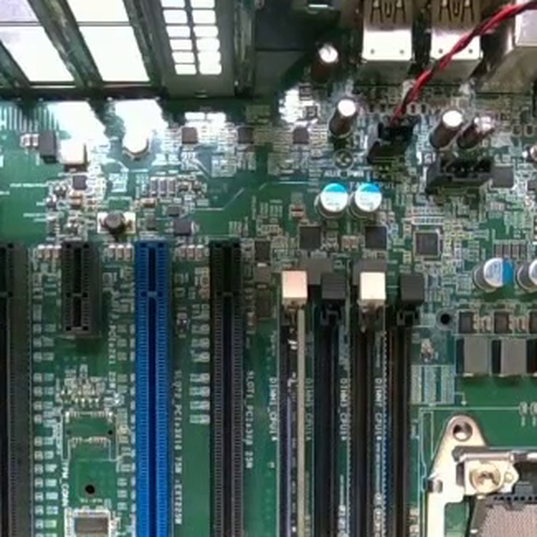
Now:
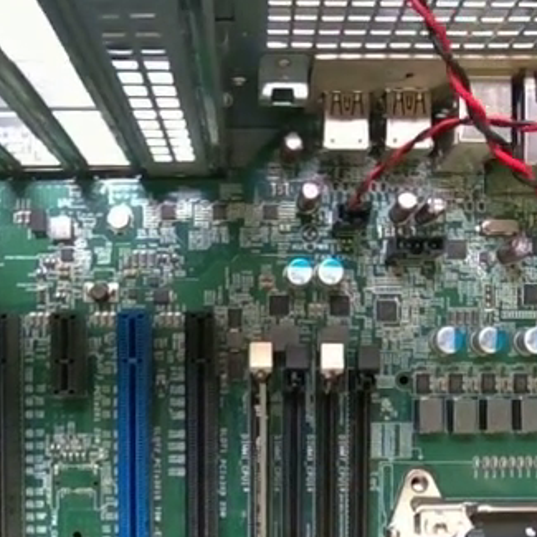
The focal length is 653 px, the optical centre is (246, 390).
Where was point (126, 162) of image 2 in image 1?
[146, 78]
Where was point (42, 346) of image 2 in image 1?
[51, 281]
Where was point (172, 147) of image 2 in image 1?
[198, 57]
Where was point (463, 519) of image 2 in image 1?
[510, 469]
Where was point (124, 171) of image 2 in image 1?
[142, 89]
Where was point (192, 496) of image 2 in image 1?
[217, 445]
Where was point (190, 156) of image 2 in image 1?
[217, 67]
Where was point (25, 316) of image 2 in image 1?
[33, 249]
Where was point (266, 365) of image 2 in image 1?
[300, 296]
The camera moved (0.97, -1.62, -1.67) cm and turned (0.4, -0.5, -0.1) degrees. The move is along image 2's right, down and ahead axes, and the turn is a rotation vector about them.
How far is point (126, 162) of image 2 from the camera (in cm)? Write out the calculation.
Same point in image 1: (146, 78)
Lens distortion: small
With the camera's turn undone = (146, 78) rotated by (-0.4, 0.5, 0.1) degrees = (153, 84)
Parallax in y = 84 - 162 = -78 px
Pixels from centre = 84 - 390 = -306 px
Depth = (focal length * move down - pixels from centre * move ahead) / parallax = (653 * (-1.62) - (-306) * (-1.67)) / (-78) = (-1057.86 - 511.02) / (-78) = -1568.88 / (-78) = 20.1 cm
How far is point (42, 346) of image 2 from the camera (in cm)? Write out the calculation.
Same point in image 1: (51, 281)
Lens distortion: small
With the camera's turn undone = (51, 281) rotated by (-0.4, 0.5, 0.1) degrees = (58, 286)
Parallax in y = 286 - 346 = -60 px
Pixels from centre = 286 - 390 = -104 px
Depth = (focal length * move down - pixels from centre * move ahead) / parallax = (653 * (-1.62) - (-104) * (-1.67)) / (-60) = (-1057.86 - 173.68) / (-60) = -1231.54 / (-60) = 20.5 cm
